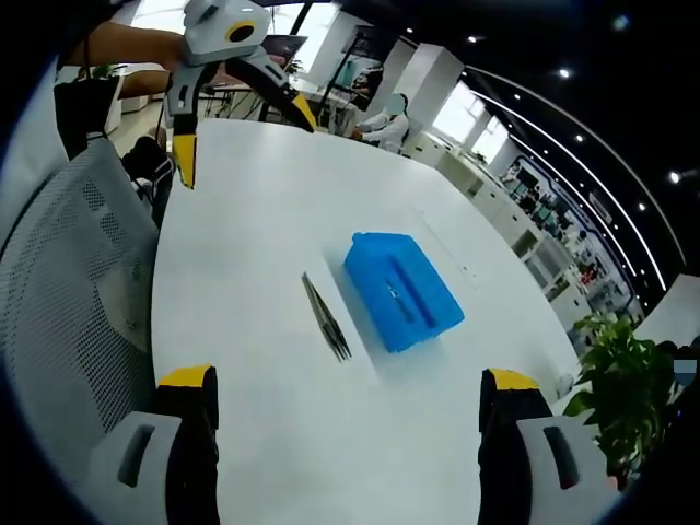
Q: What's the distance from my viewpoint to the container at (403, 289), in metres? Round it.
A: 0.36 metres
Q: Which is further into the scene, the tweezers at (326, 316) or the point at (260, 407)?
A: The tweezers at (326, 316)
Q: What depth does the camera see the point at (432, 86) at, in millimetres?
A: 3172 millimetres
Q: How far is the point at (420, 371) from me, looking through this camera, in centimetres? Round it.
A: 27 centimetres
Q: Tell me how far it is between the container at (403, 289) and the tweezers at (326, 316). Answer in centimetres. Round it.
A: 15 centimetres
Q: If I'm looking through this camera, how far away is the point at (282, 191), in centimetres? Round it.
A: 40 centimetres
